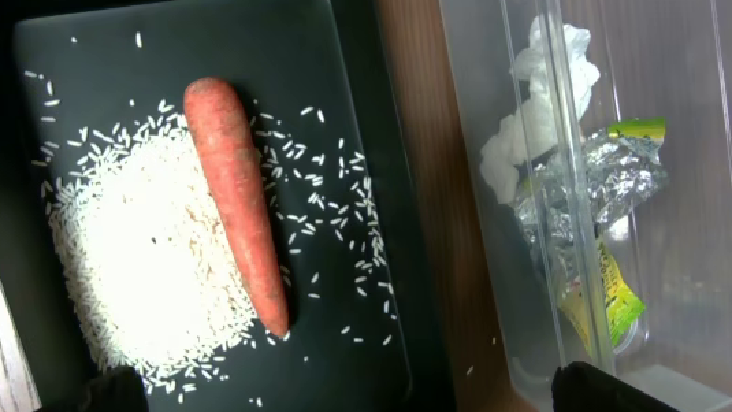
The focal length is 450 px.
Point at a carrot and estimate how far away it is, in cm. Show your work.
Location: (214, 108)
Edges: (202, 78), (287, 332)
Span in the image = √((287 - 202)² + (332 - 78)²) = 268 px
Real span ≈ 13.7 cm
Distance from the camera = focal length · real span / span in the image = 450 · 13.7 / 268 = 23.0 cm
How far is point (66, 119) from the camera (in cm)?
22.0
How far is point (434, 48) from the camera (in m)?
0.265
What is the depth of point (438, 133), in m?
0.268
